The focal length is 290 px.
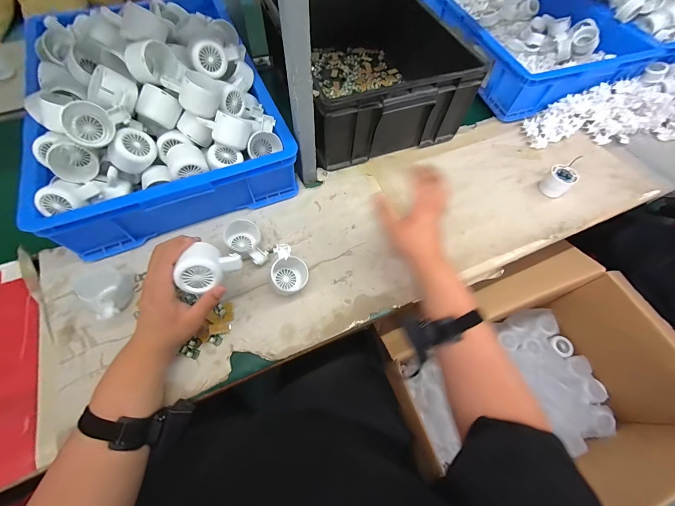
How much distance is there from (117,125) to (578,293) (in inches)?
41.18

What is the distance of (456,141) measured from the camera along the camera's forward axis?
2.284 ft

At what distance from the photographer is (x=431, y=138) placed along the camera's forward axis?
0.684 meters

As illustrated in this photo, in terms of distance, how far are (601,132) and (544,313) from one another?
1.642ft

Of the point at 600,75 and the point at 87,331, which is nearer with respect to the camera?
the point at 87,331

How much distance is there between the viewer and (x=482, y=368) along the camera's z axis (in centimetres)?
38.8

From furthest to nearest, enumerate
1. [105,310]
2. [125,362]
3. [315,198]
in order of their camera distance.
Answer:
1. [315,198]
2. [105,310]
3. [125,362]

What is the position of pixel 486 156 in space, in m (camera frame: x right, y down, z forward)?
(0.352, -0.228, 0.689)

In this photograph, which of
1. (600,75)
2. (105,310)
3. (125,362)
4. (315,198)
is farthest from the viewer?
(600,75)

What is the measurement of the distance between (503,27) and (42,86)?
1.192 meters

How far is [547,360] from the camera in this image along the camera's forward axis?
2.581 feet

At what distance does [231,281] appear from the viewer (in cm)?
50.8

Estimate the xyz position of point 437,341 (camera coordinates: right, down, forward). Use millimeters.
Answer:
(146, 128, 425)

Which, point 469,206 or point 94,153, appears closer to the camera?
point 94,153

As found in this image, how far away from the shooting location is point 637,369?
680mm

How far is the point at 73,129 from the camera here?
0.424 metres

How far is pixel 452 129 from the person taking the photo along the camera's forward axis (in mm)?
697

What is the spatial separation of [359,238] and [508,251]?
0.289 meters

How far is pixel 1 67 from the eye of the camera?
2.424 feet

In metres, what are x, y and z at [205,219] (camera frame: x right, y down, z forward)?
(-0.256, -0.065, 0.569)

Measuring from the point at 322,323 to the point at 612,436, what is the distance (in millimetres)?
829

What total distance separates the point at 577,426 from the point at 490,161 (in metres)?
0.671

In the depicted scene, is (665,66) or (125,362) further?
(665,66)
